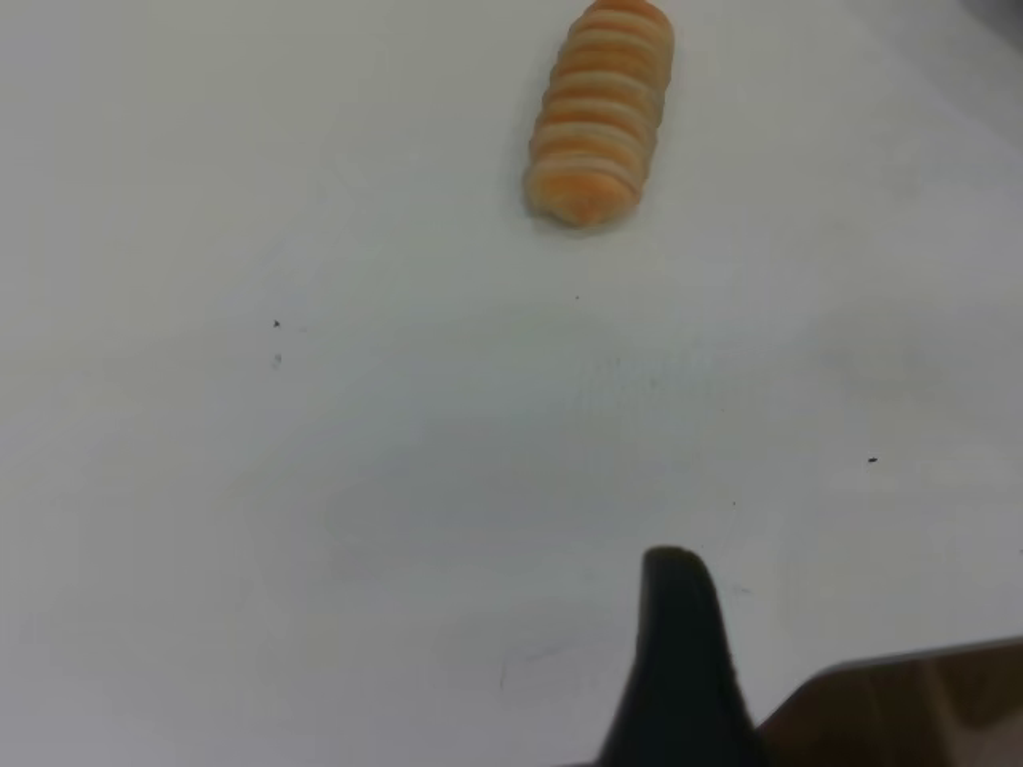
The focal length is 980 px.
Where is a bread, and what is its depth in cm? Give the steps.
Pixel: (595, 135)
Endpoints: (546, 96), (657, 125)
Apparent size = √((657 - 546)² + (125 - 96)²) = 115 px
Actual size ≈ 6.2 cm
Depth = focal length × actual size / apparent size = 980 × 6.2 / 115 = 52.8 cm
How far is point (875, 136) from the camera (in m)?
0.549
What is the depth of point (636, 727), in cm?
8.7
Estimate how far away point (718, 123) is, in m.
0.556
